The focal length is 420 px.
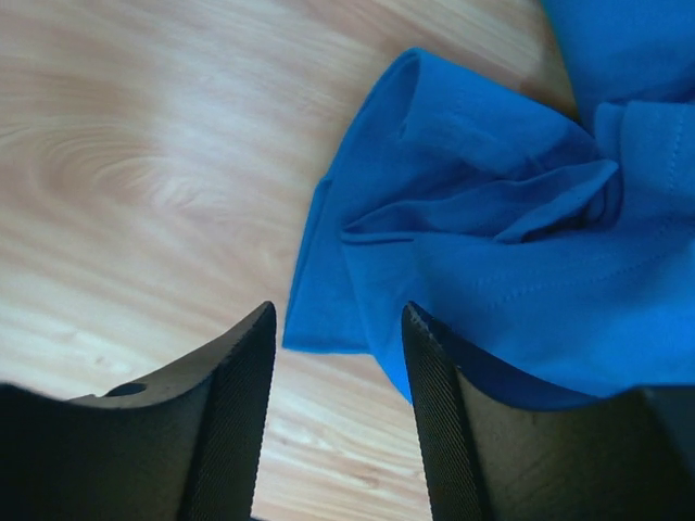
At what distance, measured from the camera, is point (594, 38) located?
12.6 centimetres

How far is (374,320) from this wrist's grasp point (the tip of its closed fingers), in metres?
0.040

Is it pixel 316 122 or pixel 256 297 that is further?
pixel 256 297

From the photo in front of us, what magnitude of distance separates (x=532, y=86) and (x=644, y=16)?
39mm

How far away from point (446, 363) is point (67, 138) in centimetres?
16.1

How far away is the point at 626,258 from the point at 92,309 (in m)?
0.209

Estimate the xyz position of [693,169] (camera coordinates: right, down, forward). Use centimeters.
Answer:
(8.9, -2.3, 10.5)

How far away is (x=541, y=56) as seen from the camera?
149 millimetres

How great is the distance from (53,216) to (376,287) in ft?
0.452

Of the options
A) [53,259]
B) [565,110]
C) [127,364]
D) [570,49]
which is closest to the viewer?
[570,49]

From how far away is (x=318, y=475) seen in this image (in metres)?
0.238

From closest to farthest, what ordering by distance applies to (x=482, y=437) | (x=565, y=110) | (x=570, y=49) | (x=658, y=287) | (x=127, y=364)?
(x=482, y=437)
(x=658, y=287)
(x=570, y=49)
(x=565, y=110)
(x=127, y=364)

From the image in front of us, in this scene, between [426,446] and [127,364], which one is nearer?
[426,446]

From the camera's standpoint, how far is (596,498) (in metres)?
0.042

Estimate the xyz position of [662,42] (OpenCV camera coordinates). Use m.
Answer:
(0.093, -0.063, 0.121)

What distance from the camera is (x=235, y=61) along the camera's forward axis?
0.149m

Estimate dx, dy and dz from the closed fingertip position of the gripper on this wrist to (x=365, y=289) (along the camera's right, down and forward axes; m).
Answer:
(0.011, -0.007, 0.030)

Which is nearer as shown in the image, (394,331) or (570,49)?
(570,49)

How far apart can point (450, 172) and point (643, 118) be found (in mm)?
61

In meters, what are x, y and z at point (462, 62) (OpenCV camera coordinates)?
(0.043, -0.071, 0.150)

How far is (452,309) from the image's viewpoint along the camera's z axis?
0.123 metres

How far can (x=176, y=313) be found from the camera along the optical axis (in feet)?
0.632

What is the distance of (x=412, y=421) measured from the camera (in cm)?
22.1

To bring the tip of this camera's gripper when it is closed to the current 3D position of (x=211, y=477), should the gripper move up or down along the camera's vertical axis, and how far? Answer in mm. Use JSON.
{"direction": "down", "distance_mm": 18}

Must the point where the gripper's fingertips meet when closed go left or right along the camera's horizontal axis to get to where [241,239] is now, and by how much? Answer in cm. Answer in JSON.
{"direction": "left", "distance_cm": 4.2}

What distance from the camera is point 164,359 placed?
0.204 metres

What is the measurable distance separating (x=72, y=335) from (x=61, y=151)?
88 mm
